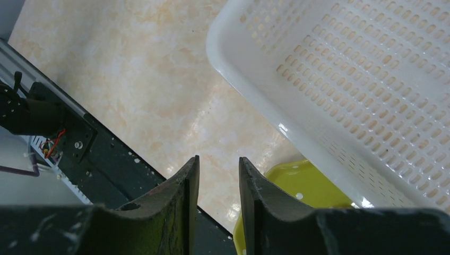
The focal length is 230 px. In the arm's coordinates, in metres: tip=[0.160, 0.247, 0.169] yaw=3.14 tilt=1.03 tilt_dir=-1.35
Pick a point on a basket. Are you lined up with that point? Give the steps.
Basket: pixel (336, 65)
Spot straight below the gripper: (264, 159)
Error right in the picture: about 0.090 m
Error up in the picture: about 0.109 m
Picture right, in the arm's axes = (cos(yaw), sin(yaw)) = (cos(3.14), sin(3.14)) = (-1.000, 0.002)
Picture up, in the arm's axes = (-sin(yaw), cos(yaw)) = (-0.002, -1.000)
Move = error right * picture right + error up * picture up = 0.090 * (-1.000, 0.002) + 0.109 * (-0.002, -1.000) = (-0.090, -0.109) m
Goal = tip + move = (0.160, 0.247) + (-0.090, -0.109) = (0.070, 0.138) m
Length of the move = sqrt((-0.090)^2 + (-0.109)^2) = 0.141 m
Lined up (within 0.02 m)? 0.141 >= 0.02, so no
